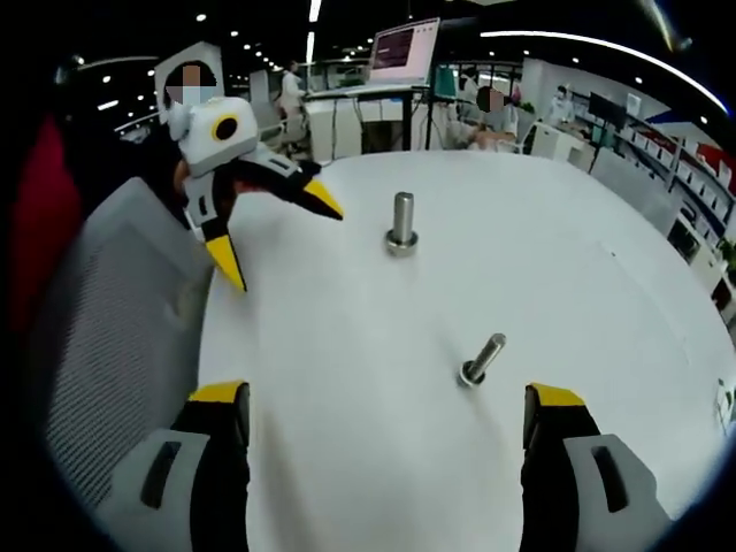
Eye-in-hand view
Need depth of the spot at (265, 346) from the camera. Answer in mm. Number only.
184
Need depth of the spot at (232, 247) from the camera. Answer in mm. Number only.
171
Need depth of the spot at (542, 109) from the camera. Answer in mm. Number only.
2330
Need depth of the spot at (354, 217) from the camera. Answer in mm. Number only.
318
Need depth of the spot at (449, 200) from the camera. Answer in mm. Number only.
357
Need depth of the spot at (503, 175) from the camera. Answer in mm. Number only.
465
